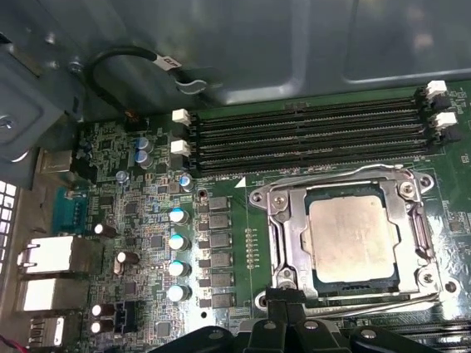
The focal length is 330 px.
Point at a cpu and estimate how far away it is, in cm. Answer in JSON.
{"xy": [349, 238], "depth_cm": 17.1}
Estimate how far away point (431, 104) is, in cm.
18.4
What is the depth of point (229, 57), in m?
0.177
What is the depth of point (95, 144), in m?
0.213
